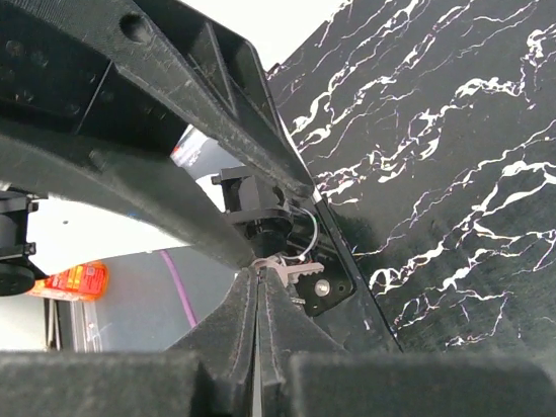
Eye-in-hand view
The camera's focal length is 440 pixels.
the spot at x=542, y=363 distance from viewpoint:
37 centimeters
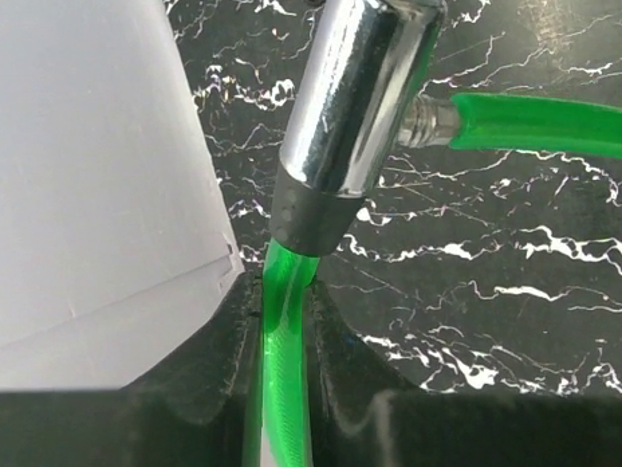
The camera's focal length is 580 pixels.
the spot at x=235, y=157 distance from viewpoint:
72 centimeters
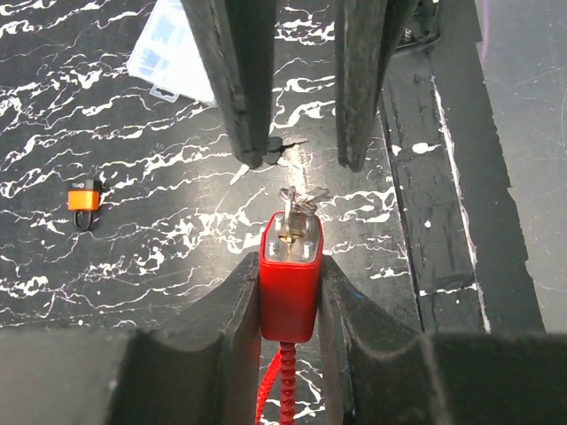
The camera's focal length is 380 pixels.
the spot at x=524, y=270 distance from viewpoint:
40 centimeters
